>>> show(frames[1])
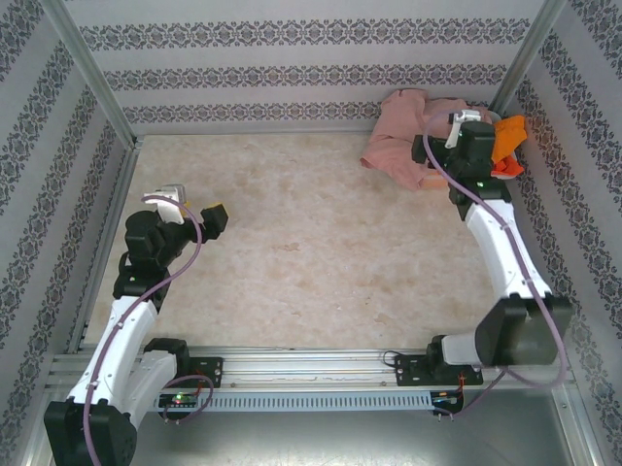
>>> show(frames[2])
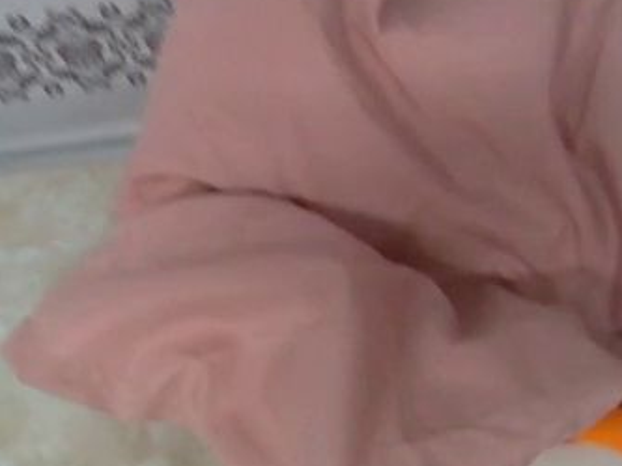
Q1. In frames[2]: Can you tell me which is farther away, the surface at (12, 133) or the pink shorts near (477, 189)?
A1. The surface at (12, 133).

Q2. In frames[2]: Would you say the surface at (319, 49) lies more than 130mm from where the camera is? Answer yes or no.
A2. Yes.

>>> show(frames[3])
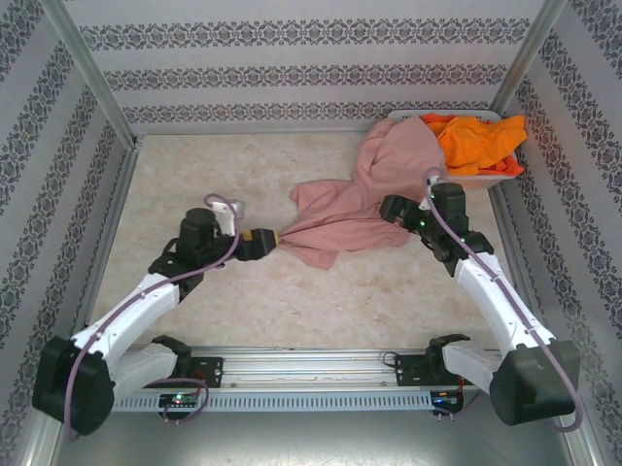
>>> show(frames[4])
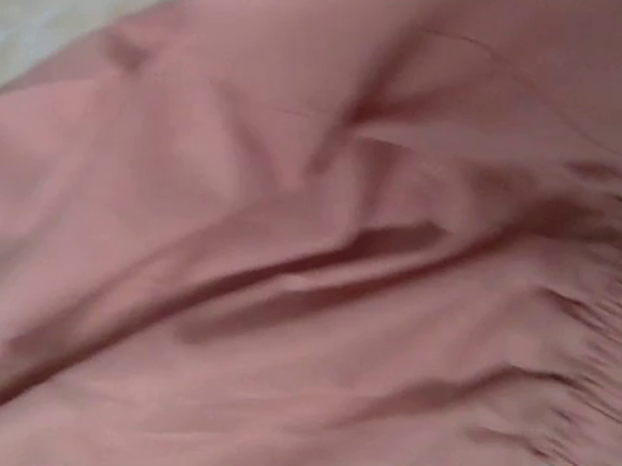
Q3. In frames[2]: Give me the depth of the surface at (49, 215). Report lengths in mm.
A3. 497mm.

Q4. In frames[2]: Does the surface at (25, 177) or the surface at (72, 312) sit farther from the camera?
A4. The surface at (25, 177).

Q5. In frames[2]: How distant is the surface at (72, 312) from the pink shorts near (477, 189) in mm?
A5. 178mm.

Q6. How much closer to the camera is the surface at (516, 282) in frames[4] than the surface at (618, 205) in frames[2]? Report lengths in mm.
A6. 90mm.

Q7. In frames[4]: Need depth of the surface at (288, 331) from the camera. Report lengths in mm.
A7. 234mm.

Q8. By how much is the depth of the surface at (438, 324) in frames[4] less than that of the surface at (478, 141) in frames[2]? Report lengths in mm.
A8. 93mm.

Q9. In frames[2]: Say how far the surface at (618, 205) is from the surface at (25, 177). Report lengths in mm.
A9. 394mm.

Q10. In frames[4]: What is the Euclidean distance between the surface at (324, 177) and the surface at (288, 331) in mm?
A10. 55mm.

